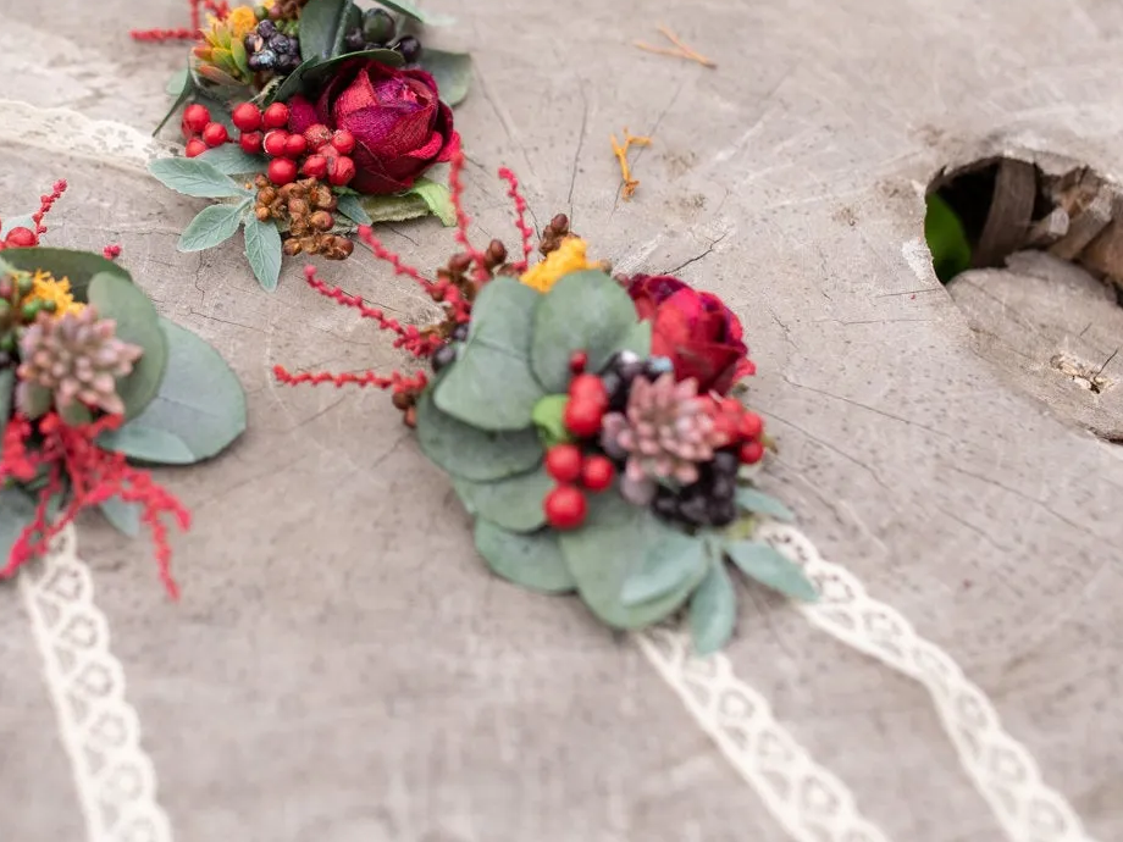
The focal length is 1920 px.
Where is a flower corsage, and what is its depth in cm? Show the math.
Pixel: (586, 426)
Edges: (361, 231), (811, 597)
Span in pixels = sqrt((811 - 361)^2 + (597 - 231)^2) = 580 px
Physical span ≈ 10.7 cm
Distance = focal length * physical span / span in pixels = 1920 * 10.7 / 580 = 35.4 cm
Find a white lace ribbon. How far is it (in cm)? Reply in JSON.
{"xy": [112, 787], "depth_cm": 31.8}
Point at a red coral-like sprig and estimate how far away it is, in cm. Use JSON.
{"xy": [73, 489], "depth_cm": 35.3}
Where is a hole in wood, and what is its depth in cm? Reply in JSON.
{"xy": [1101, 299], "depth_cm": 42.7}
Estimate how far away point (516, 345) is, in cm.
36.3
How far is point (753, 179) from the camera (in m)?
0.421
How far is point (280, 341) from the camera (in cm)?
38.8
